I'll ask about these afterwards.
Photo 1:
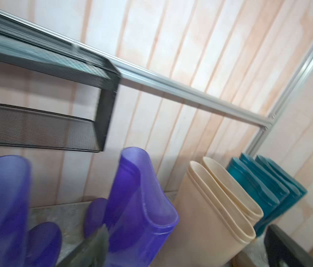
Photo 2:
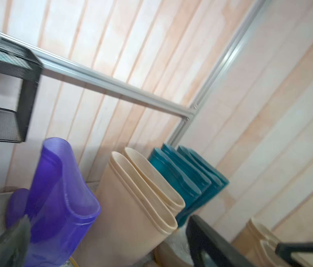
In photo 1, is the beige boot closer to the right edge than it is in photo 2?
Yes
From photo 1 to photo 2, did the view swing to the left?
No
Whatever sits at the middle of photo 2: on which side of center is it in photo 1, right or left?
Right
